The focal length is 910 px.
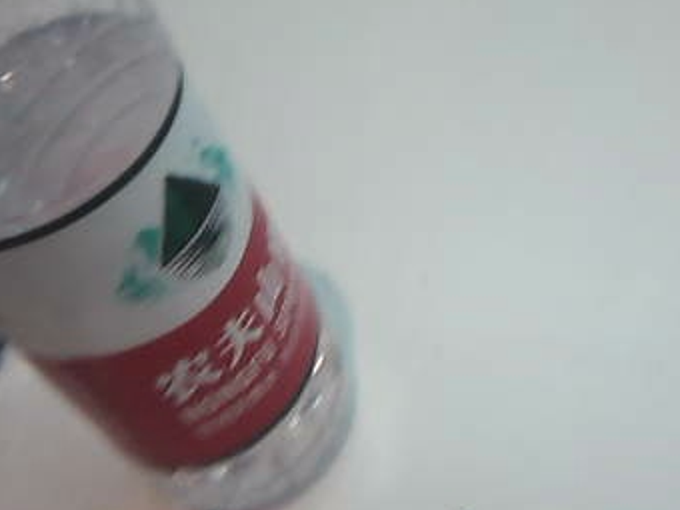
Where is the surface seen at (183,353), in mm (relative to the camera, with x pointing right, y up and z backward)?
(-34, -21, -202)

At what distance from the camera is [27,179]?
16.2cm

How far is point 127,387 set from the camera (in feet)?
0.672

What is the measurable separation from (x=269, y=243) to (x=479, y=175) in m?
0.117

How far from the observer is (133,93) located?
0.546 feet

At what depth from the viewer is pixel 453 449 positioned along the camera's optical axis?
25.6 cm

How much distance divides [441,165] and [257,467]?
13.1 cm

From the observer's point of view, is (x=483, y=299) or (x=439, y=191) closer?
(x=483, y=299)

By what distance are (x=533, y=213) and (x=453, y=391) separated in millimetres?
69

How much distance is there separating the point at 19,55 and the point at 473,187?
0.187 metres

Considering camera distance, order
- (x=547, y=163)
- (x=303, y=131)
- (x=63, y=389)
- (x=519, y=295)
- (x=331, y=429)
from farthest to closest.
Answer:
(x=303, y=131) > (x=547, y=163) > (x=519, y=295) > (x=331, y=429) > (x=63, y=389)

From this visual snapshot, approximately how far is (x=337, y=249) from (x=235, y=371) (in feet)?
0.343

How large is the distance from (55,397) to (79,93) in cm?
17.6

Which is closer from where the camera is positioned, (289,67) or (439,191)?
(439,191)

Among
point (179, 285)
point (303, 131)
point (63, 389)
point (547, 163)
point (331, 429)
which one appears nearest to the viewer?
point (179, 285)

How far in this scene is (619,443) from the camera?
242 millimetres

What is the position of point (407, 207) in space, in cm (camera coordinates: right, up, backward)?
(2.3, 1.7, -31.5)

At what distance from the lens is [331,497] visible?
259 mm

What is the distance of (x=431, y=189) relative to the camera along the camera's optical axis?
316 mm

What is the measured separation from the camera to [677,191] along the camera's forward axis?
0.284 m

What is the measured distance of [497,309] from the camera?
0.915 feet

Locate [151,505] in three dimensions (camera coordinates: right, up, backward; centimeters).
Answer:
(-5.4, -7.2, -27.5)

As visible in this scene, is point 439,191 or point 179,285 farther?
point 439,191
